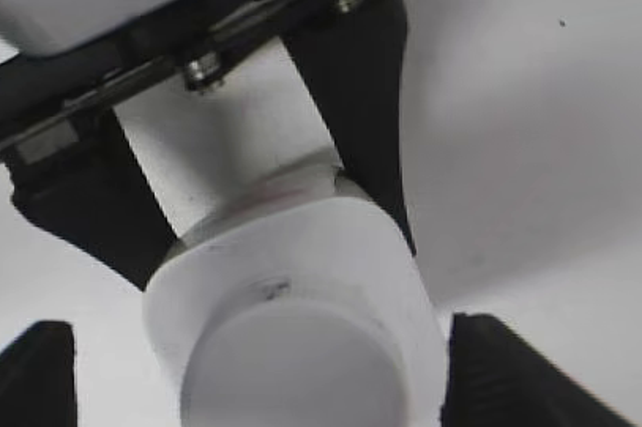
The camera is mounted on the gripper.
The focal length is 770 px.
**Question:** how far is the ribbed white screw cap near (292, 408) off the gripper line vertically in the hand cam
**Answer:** down: 0.9 cm

